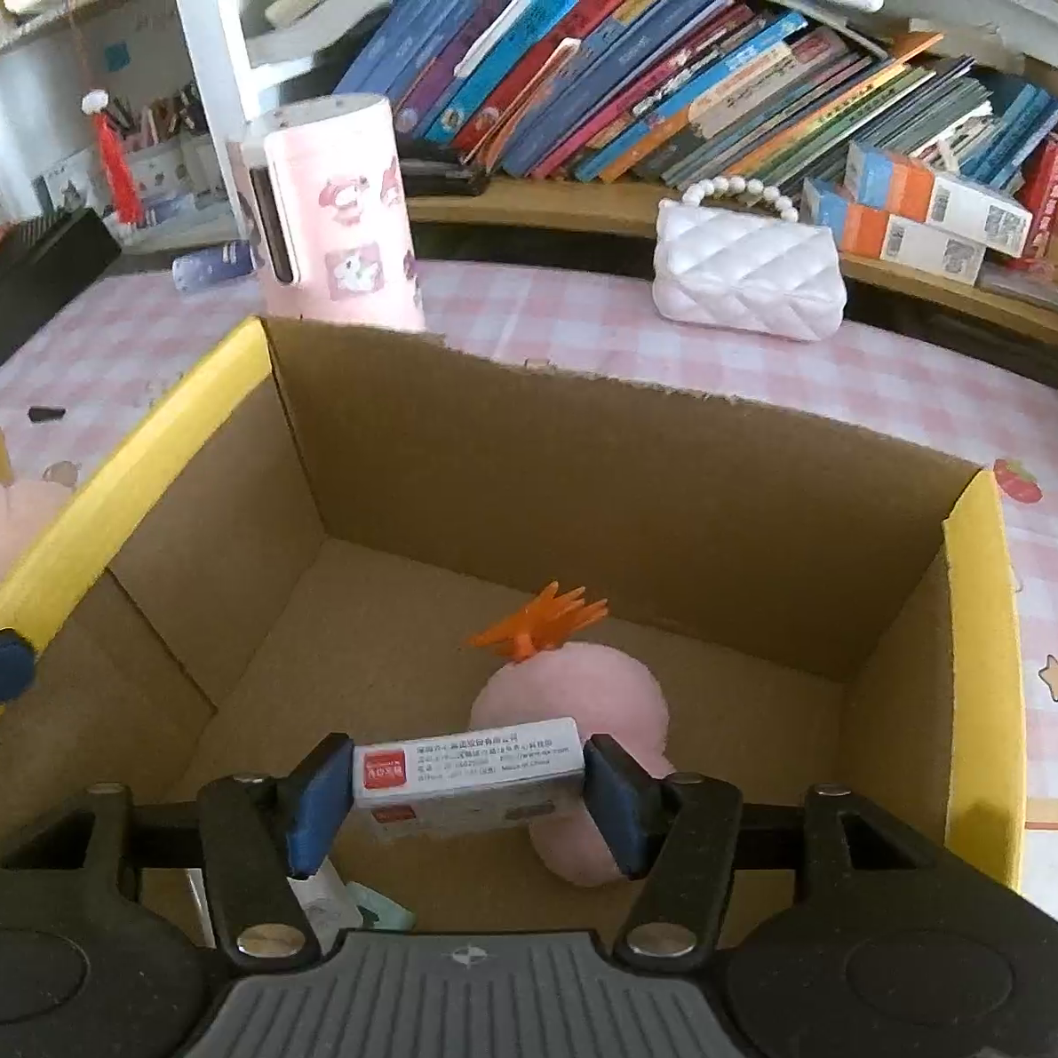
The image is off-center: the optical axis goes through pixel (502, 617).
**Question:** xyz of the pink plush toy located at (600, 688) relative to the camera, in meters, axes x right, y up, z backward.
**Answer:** (0.038, -0.027, -0.185)

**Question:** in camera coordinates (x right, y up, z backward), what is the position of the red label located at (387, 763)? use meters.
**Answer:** (-0.016, -0.034, -0.130)

